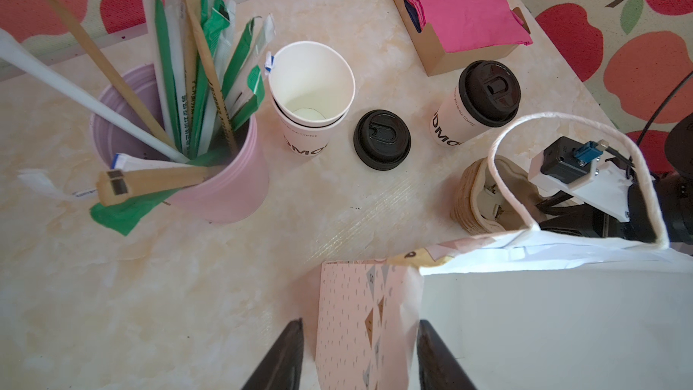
### If the gripper moves 10 cm in the direction it points, is it still short of the top cup at x=310, y=79, or not? Yes or no?
yes

### Vertical misalignment, gripper frame, to the top cup at x=310, y=79: how much and which way, in centimeters?
up by 5.7 cm

### Along the approach vector, what's the offset from the TCP to the pink cylindrical cup at x=229, y=188, in centimeters?
13.4 cm

### Say whether the arm needs to shift left or right to align with the top cup at x=310, y=79.
left

### The gripper must shift which way to line up with the pink cylindrical cup at x=229, y=188, left or right?
left

